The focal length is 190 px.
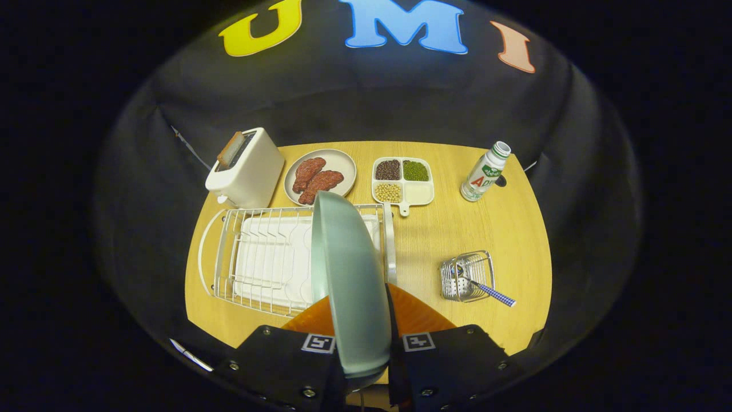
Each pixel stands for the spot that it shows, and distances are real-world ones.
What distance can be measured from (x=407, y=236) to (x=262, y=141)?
17.80 inches

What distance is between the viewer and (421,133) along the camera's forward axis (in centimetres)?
61.4

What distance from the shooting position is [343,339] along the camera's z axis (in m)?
0.059

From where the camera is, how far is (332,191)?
46.6 cm

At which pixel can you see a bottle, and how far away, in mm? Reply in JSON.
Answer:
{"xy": [485, 171], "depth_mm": 338}

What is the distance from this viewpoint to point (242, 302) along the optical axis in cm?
33.9

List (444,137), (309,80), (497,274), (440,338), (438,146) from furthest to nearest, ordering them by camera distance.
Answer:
1. (444,137)
2. (438,146)
3. (309,80)
4. (497,274)
5. (440,338)

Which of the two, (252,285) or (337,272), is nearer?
(337,272)

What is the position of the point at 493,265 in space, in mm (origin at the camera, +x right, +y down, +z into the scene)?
(292, 141, 362)

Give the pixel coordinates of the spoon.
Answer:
(486, 290)

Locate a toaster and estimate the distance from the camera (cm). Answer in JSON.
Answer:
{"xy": [247, 167], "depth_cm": 34.4}

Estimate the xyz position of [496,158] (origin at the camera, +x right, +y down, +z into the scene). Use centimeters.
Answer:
(25.0, -12.5, 29.9)

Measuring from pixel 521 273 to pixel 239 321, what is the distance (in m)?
0.740

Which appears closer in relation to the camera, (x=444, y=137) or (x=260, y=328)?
(x=260, y=328)

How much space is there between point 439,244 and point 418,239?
0.050 m

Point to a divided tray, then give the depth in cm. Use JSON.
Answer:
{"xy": [401, 180], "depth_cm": 46.6}

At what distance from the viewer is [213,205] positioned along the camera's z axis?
1.580 ft

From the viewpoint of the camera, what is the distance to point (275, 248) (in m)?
0.393

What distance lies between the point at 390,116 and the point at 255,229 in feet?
1.871

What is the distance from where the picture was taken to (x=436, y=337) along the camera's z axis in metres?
0.062

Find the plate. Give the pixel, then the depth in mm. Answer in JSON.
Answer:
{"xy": [348, 281], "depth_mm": 79}

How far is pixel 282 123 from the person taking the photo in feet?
1.769

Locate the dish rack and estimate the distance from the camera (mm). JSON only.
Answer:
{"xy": [257, 257], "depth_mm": 382}
